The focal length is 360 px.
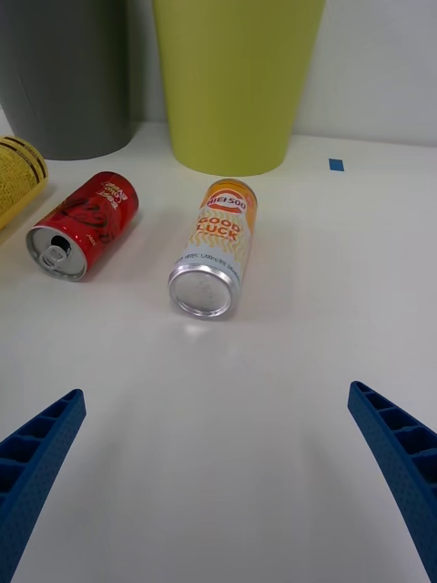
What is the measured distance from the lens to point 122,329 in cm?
26.4

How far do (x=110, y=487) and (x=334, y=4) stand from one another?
1.885 feet

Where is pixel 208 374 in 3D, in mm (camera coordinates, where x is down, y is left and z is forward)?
(55, 6, 238)

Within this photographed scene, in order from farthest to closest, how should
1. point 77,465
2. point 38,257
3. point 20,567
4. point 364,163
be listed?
1. point 364,163
2. point 38,257
3. point 77,465
4. point 20,567

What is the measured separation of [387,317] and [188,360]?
0.531 feet

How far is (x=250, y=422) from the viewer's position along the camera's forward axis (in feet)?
0.706

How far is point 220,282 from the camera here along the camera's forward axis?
0.801ft

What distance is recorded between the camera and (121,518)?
0.176 m

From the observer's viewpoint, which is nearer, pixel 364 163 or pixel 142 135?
pixel 364 163

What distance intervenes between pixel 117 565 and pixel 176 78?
1.400 ft

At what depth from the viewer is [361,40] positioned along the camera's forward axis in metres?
0.471

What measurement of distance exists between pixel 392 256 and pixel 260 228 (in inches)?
5.16

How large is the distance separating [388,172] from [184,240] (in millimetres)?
315

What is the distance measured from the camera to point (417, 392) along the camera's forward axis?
0.770 feet

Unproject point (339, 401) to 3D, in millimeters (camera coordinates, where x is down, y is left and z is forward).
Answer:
(70, -78, 228)

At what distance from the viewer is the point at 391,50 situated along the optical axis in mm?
476

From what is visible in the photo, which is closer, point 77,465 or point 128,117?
point 77,465

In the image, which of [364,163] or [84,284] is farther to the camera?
[364,163]

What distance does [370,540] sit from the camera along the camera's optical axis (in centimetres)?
17.3

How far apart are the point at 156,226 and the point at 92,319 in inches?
5.22

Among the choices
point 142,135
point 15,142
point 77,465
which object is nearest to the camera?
point 77,465

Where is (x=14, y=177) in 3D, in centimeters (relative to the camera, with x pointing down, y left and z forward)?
(-10.9, 19.1, 33.3)

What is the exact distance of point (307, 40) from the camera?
36.5cm
